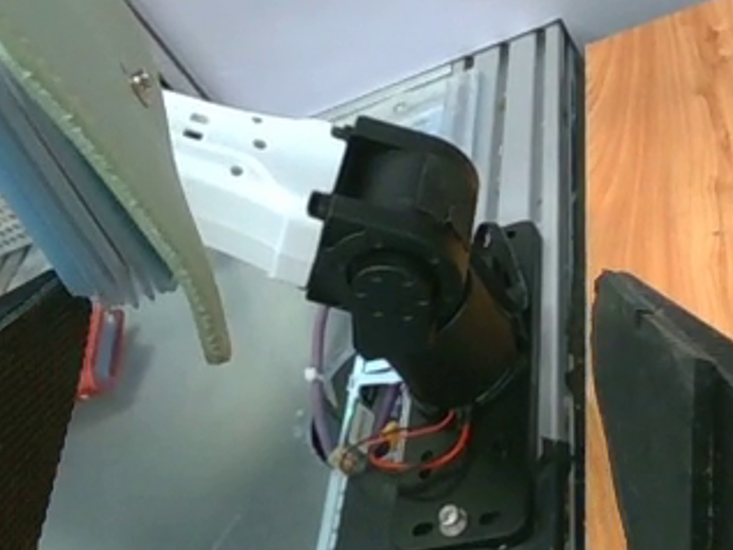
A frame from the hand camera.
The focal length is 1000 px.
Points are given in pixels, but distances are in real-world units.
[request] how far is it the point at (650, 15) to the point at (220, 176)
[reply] 0.410 m or so.
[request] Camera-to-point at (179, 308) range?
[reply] It's roughly 0.732 m from the lens.
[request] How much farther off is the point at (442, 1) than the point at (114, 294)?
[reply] Estimated 0.577 m.
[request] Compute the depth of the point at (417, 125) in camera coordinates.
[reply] I'd estimate 0.717 m.
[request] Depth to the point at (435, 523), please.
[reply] Approximately 0.476 m.
